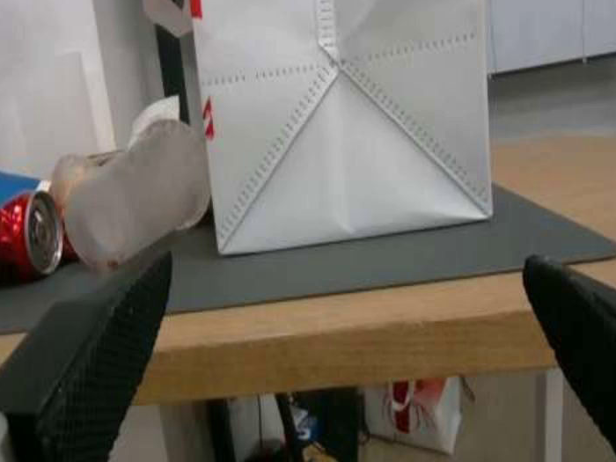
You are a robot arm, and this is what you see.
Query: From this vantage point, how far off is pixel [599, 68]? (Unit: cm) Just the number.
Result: 270.0
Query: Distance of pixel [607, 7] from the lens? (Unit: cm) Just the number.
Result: 236.1
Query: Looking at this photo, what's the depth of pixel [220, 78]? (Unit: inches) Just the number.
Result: 12.0
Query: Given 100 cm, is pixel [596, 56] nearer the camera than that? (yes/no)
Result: No.
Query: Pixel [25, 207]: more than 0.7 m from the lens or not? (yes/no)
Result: No.
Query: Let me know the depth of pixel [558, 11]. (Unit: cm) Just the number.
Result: 239.2
